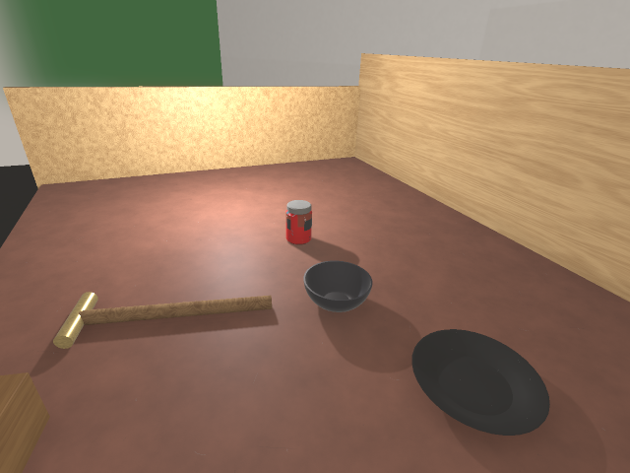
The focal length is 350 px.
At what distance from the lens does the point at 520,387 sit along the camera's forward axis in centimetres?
50.6

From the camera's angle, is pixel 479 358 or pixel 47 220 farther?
pixel 47 220

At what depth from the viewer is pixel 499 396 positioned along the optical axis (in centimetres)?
49.7

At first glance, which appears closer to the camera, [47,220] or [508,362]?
[508,362]

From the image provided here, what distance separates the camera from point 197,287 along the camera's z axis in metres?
0.700

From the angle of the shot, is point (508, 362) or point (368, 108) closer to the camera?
point (508, 362)

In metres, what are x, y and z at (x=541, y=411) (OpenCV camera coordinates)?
(0.296, 0.228, 0.460)

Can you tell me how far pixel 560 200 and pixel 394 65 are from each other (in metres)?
0.740

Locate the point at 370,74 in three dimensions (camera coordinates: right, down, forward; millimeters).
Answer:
(218, -635, 1383)

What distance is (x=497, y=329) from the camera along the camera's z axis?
2.047 ft

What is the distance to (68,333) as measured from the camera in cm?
54.5

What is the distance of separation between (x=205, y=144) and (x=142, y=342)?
0.908 metres

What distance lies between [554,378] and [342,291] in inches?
14.40

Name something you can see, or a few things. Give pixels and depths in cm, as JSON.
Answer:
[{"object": "plate", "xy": [480, 382], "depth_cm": 51.7}, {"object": "bowl", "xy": [338, 285], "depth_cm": 70.6}, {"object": "hammer", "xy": [149, 312], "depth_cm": 59.9}, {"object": "jar", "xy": [298, 222], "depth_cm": 82.8}]

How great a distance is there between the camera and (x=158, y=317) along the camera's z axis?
60.5 centimetres

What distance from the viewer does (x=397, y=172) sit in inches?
52.40

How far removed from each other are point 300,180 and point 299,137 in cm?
26.4

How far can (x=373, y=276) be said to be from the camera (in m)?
0.756
